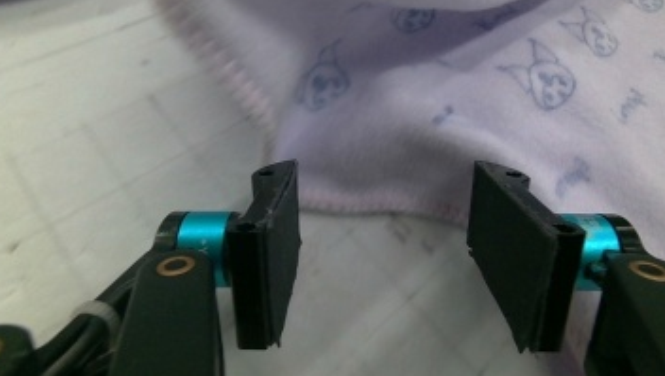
Q: Tell me how far it is between pixel column 537, row 310 and pixel column 352, row 252. (in centimetres) Answer in JSON.
A: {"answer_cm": 5.0}
Q: how far away is pixel column 4, row 19 from the camera in this shot
(in centimetres) Answer in JSON.
A: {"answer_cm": 13.6}
Q: Which sits further from the lens, pixel column 537, row 310 or pixel column 320, row 65? Answer in JSON.
A: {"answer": "pixel column 320, row 65"}
Q: What's the length of the vector from pixel column 155, row 157 to pixel column 4, row 19? (in centimetres) Answer in JSON.
A: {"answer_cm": 7.6}
Q: Please report the distance between the lens and pixel column 361, row 257. (in centimetres) Answer in JSON.
A: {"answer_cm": 11.0}
Q: How far into the scene is pixel column 352, row 252, counting from the camera? (in centimetres) Answer in JSON.
A: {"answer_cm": 11.1}
Q: Can you tell how far pixel column 240, row 180 is from the camera? (in centimetres) Answer in JSON.
A: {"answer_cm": 11.7}
Q: I need to know if pixel column 155, row 157 is closer than 7.5 cm to the camera. Answer in JSON.
A: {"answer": false}
